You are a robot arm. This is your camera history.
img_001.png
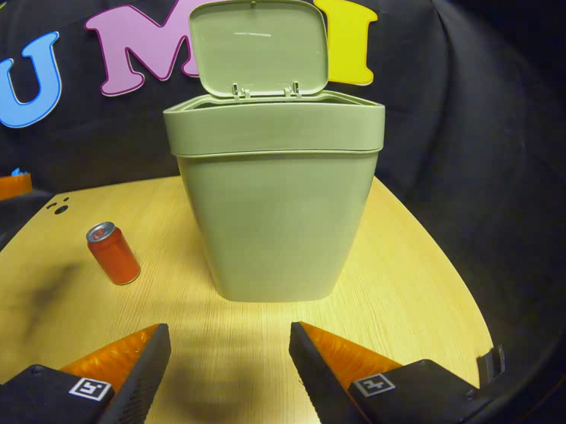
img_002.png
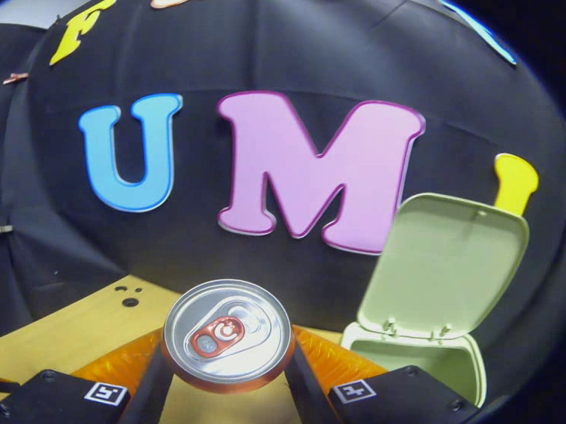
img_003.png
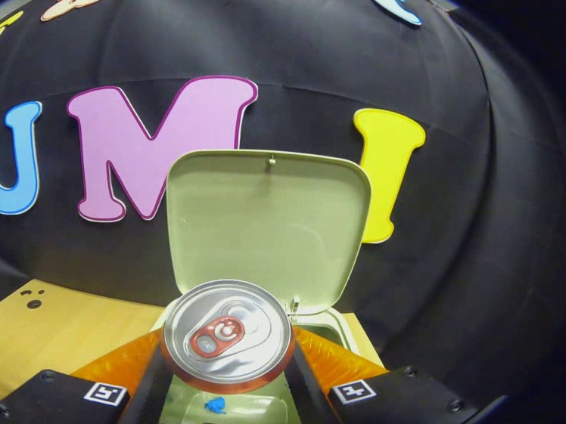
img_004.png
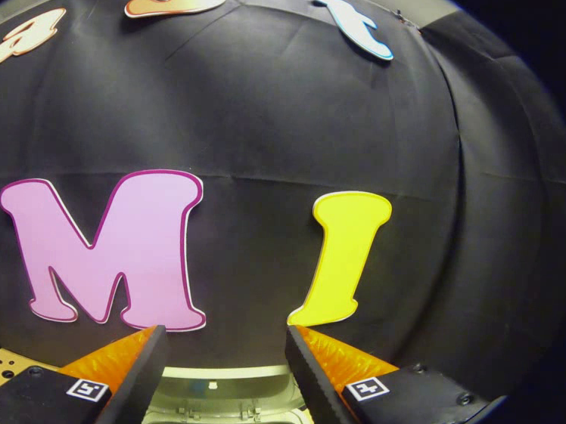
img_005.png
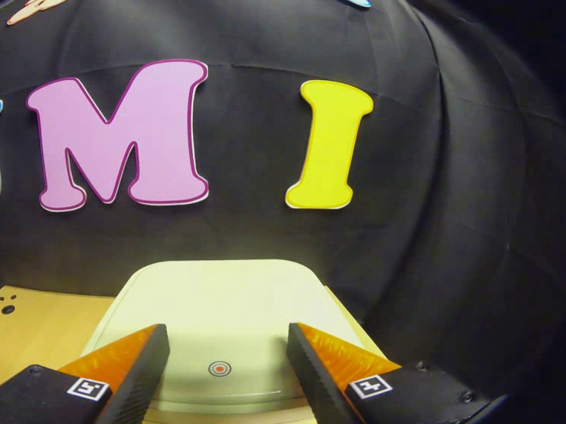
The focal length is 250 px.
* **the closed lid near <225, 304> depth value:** 0.20 m
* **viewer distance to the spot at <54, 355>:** 0.25 m
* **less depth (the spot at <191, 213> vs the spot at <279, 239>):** the spot at <191, 213>
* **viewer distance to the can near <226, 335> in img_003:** 0.08 m
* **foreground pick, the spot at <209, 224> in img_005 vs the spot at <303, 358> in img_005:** the spot at <303, 358> in img_005
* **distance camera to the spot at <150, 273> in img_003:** 0.47 m
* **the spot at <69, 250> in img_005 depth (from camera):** 0.38 m
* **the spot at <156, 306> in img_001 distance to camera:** 0.31 m
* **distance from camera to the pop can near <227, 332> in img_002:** 0.08 m
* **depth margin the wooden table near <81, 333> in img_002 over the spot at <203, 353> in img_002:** 0.32 m
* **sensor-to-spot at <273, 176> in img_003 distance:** 0.20 m
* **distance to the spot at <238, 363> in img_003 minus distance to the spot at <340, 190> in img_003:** -0.14 m
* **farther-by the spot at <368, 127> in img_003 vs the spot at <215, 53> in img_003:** 0.08 m
